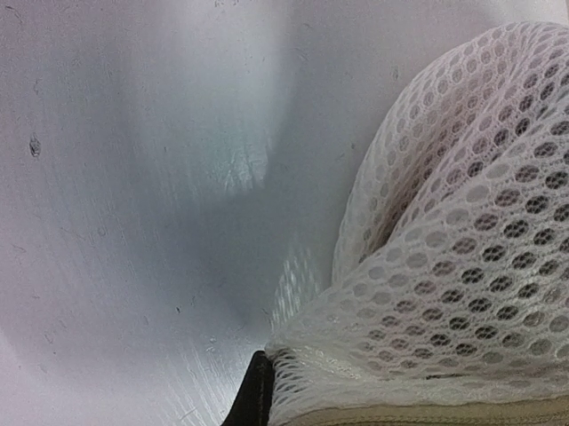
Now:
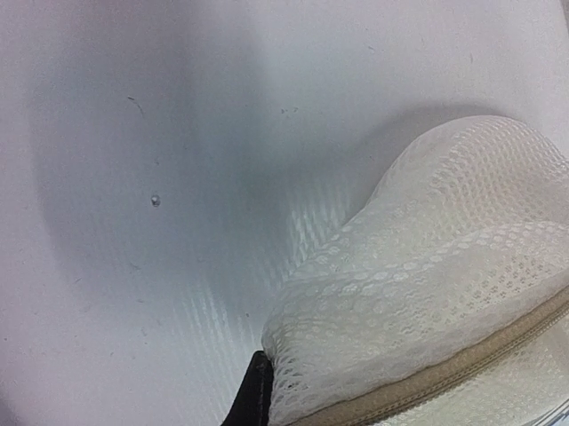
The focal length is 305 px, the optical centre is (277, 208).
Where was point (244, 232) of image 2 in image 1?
[160, 186]
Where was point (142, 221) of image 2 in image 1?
[21, 180]
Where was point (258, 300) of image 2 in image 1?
[191, 288]
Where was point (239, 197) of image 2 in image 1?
[151, 131]
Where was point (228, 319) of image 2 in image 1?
[154, 317]
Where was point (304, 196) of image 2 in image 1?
[250, 126]
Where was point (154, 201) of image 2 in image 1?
[33, 149]
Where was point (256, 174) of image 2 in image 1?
[176, 94]
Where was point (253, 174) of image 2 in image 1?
[171, 95]
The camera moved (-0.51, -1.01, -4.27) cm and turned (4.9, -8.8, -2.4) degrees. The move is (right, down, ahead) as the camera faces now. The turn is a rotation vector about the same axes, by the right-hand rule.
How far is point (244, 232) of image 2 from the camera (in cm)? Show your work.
Match in image 1: (160, 186)
Lens distortion: too large to triangulate
Depth ≈ 12.3 cm
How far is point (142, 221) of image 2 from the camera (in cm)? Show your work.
Match in image 1: (21, 180)
Lens distortion: too large to triangulate
Depth ≈ 11.8 cm
